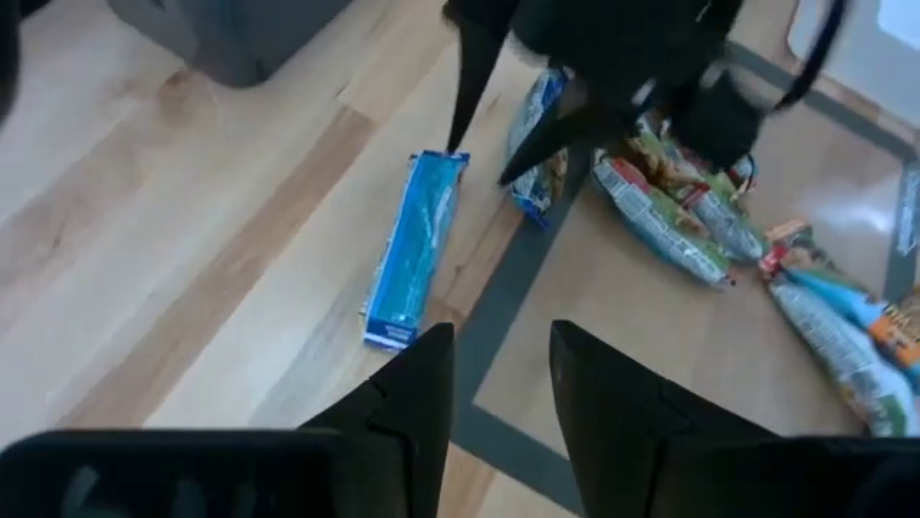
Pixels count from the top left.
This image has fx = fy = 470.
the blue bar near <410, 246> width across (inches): 1.3
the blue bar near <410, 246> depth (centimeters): 27.5
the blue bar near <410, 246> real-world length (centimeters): 12.8
